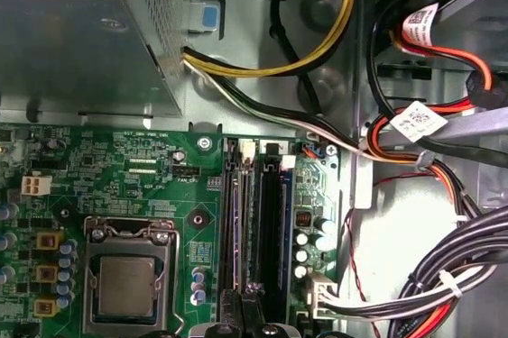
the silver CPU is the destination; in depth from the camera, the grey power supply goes farther
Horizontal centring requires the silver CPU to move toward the right.
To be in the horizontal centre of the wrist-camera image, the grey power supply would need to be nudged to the right.
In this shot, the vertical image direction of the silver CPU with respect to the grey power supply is down.
